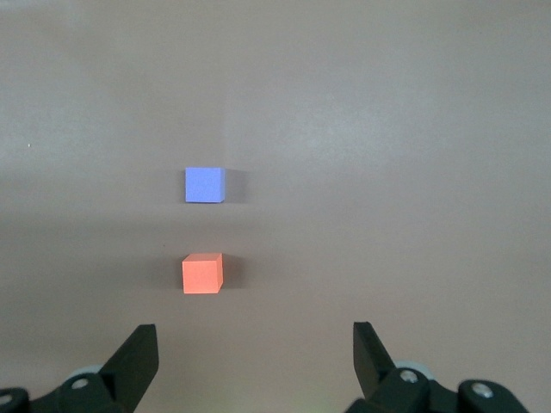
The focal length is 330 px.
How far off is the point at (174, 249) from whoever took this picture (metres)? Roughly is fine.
Around 0.65 metres.
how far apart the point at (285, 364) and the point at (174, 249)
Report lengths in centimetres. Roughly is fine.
32 centimetres or so.
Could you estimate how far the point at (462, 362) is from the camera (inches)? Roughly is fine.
It's 27 inches away.
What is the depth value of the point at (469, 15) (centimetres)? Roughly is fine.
60 centimetres.
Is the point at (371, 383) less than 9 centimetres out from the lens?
Nope
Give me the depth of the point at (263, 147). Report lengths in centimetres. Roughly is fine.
Maybe 63 centimetres.
